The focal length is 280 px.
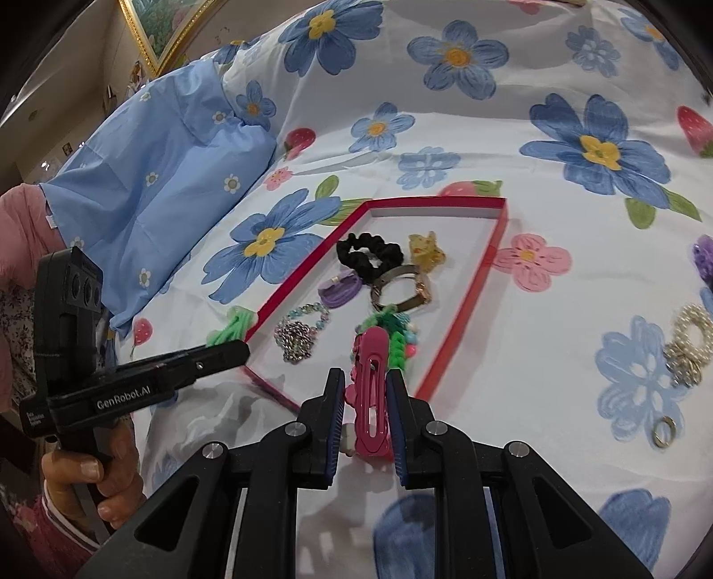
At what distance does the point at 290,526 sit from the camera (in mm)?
44

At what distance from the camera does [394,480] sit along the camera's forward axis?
0.14m

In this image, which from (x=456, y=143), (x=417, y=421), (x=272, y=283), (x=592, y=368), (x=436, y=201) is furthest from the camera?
(x=456, y=143)

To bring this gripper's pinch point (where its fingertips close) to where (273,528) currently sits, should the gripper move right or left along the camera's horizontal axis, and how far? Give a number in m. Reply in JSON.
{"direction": "left", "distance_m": 0.020}

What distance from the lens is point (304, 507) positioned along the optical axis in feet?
0.45

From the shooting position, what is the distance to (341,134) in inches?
20.85

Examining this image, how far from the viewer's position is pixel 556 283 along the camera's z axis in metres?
0.20

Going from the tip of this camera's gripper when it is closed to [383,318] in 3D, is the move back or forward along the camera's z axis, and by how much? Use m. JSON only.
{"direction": "forward", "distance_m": 0.092}

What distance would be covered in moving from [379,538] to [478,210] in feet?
1.07

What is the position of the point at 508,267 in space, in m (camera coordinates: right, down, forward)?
(0.139, -0.036, 0.233)

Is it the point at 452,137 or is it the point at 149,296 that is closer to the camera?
the point at 452,137

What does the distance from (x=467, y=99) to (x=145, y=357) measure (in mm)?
714

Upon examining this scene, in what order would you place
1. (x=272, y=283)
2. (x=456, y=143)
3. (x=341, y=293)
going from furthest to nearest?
(x=456, y=143) → (x=272, y=283) → (x=341, y=293)

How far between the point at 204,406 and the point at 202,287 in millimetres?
298

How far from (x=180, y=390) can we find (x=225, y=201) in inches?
20.60

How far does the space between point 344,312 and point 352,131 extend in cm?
44.8

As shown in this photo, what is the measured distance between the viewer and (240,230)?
51.9cm

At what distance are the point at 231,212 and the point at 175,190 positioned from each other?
17.5 cm

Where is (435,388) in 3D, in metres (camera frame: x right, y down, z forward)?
(0.051, 0.058, 0.181)

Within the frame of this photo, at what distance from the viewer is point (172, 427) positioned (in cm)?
19.7

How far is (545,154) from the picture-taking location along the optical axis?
0.999 ft

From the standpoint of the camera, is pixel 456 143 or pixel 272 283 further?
pixel 456 143

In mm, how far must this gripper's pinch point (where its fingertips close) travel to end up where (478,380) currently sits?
95

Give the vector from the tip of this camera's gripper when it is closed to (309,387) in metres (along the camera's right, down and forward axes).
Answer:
(-0.047, 0.036, 0.101)

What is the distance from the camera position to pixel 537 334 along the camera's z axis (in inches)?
7.08

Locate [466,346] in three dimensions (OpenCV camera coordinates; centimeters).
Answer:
(8.0, 3.1, 19.8)

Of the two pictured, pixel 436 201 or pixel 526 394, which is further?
pixel 436 201
